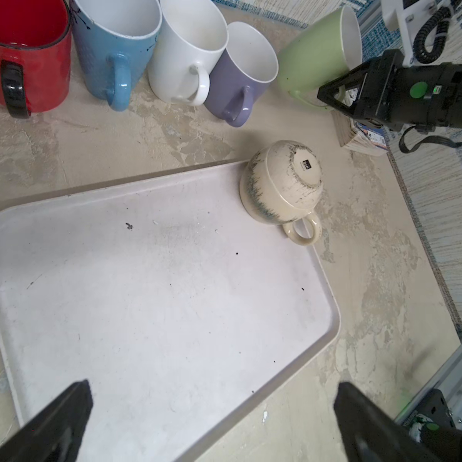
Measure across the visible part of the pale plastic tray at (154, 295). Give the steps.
Actual size ~ 39.2 cm
Opposite edges: (3, 355), (327, 283)
Size in the image = sqrt((327 - 3)**2 + (355 - 283)**2) = 332 px
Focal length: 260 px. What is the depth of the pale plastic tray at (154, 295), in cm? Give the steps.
Depth = focal length * actual size / size in the image = 260 * 39.2 / 332 = 30.7 cm
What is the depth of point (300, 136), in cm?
47.8
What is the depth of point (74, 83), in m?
0.306
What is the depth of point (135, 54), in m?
0.248
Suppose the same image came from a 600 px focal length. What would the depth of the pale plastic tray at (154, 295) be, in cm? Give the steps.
Depth = focal length * actual size / size in the image = 600 * 39.2 / 332 = 70.8 cm
